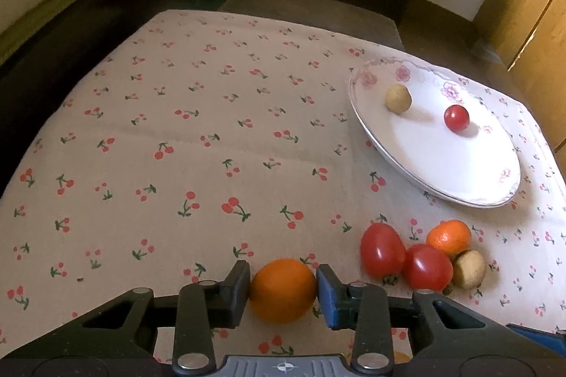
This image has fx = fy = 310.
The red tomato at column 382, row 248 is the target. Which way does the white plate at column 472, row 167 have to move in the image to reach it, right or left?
Left.
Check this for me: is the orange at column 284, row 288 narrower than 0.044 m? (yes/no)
Yes.
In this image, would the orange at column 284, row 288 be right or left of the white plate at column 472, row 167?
Left.
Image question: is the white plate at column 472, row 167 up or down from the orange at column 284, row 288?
Up.
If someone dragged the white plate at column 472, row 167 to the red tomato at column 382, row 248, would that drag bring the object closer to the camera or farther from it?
Closer.
